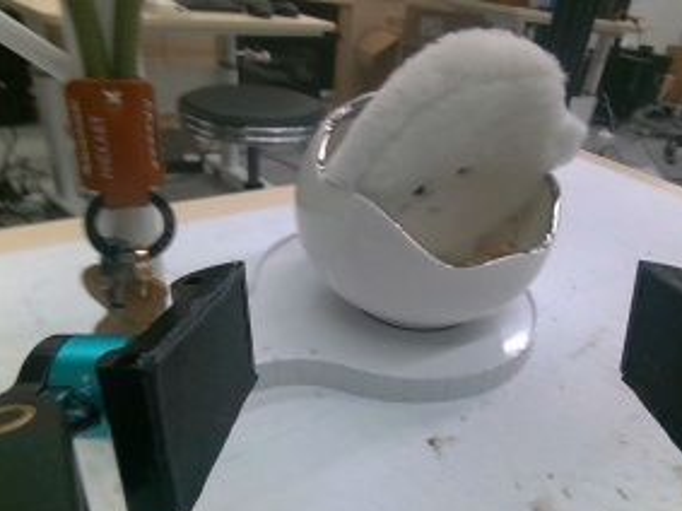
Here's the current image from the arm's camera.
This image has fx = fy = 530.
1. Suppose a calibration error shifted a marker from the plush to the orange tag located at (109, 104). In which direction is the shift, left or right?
Left
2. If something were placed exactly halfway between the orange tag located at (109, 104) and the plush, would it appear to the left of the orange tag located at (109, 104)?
No
